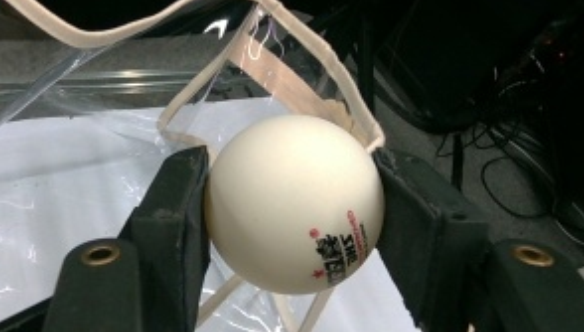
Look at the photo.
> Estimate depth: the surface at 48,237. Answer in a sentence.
The camera is 32.4 centimetres from the surface at 48,237.
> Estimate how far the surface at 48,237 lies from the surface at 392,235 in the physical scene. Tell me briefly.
Somewhere around 31.7 centimetres.
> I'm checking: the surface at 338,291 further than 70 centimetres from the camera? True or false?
false
